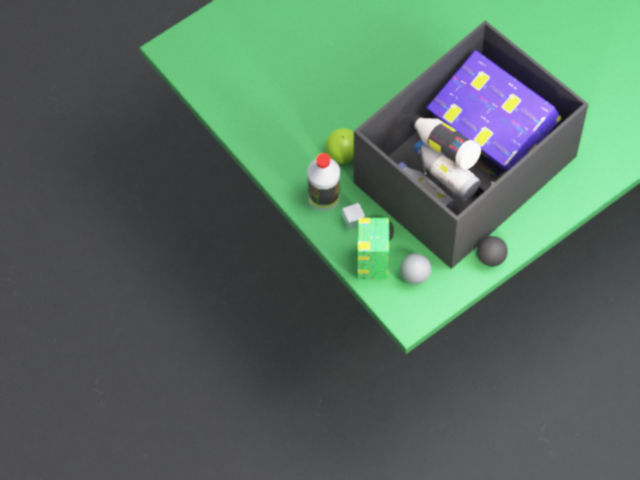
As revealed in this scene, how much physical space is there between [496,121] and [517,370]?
2.772 feet

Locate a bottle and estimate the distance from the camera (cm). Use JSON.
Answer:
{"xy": [323, 183], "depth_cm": 379.2}

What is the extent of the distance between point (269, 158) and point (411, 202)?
1.258 feet

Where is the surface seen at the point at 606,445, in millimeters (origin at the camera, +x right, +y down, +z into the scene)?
(693, 497, 4313)

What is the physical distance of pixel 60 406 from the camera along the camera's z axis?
4.38 meters

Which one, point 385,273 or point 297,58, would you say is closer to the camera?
point 385,273

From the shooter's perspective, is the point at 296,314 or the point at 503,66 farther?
the point at 296,314

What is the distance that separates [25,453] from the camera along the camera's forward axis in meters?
4.32

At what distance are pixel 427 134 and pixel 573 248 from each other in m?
0.95

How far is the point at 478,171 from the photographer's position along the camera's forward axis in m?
3.85

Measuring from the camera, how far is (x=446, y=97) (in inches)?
151.93

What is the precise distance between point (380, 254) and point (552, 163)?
0.45 m

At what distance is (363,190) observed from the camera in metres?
3.91

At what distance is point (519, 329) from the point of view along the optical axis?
445.9cm

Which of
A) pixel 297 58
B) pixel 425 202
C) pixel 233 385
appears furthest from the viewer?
pixel 233 385

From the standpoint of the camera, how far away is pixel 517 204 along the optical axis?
386.2 centimetres

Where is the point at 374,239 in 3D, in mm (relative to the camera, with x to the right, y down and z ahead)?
(113, -1, 3713)

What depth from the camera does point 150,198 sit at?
464.7 cm
